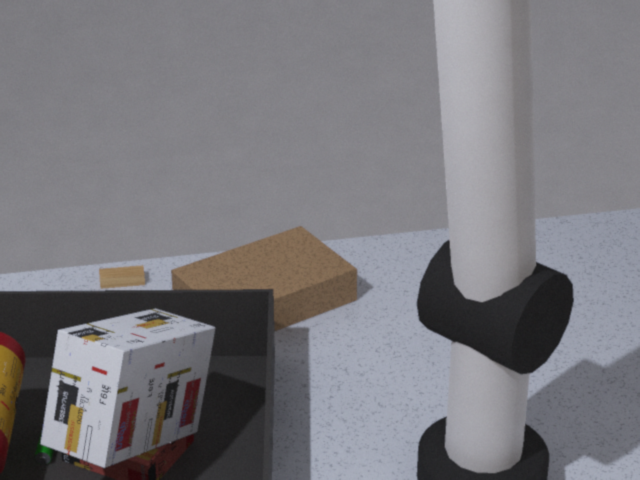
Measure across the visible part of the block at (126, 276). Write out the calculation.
Real span: about 4.4 cm
Opposite edges: (99, 278), (143, 275)
Apparent span = sqrt((143 - 99)^2 + (278 - 275)^2) = 44 px
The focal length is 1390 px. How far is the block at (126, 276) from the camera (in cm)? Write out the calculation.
Distance = focal length * real span / apparent span = 1390 * 4.4 / 44 = 139.0 cm
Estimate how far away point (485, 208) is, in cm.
97.6
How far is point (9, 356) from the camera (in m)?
1.150
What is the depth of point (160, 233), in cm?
290.0
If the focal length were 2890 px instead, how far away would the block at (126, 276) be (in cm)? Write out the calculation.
Distance = focal length * real span / apparent span = 2890 * 4.4 / 44 = 289.0 cm
